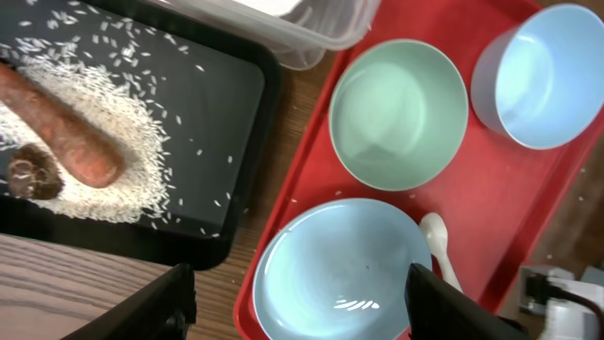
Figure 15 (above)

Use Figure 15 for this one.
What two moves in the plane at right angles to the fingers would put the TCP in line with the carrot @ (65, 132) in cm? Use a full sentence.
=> Aiming the tool tip at the carrot @ (65, 132) without moving forward requires 16.8 cm left and 0.2 cm up.
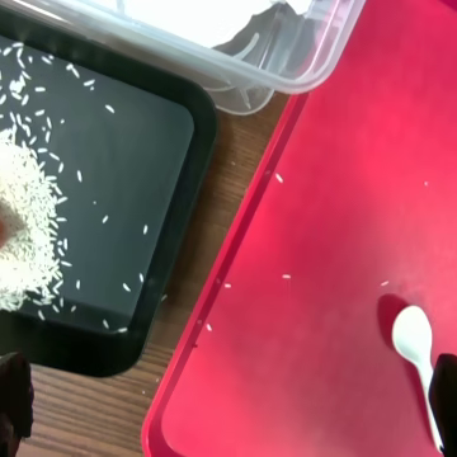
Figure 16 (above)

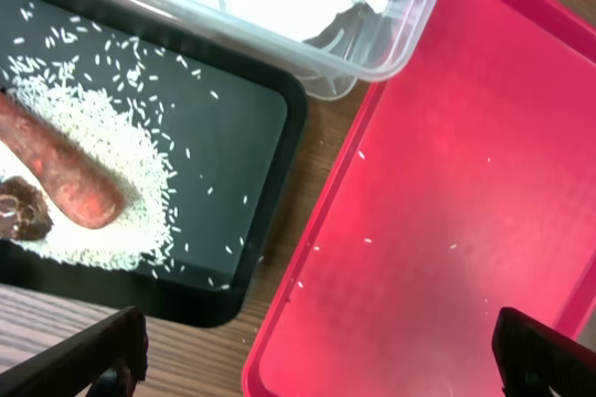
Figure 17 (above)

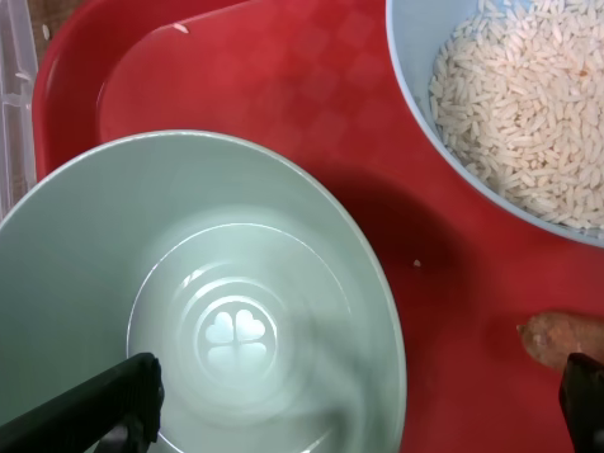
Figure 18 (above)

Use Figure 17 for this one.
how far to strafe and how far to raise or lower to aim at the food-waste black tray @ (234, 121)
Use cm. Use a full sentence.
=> To point right at the food-waste black tray @ (234, 121), I need to shift 6.5 cm left and 0.7 cm up.
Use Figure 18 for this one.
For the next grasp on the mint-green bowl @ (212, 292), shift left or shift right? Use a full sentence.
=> To bring the tool in line with the mint-green bowl @ (212, 292), nudge it left.
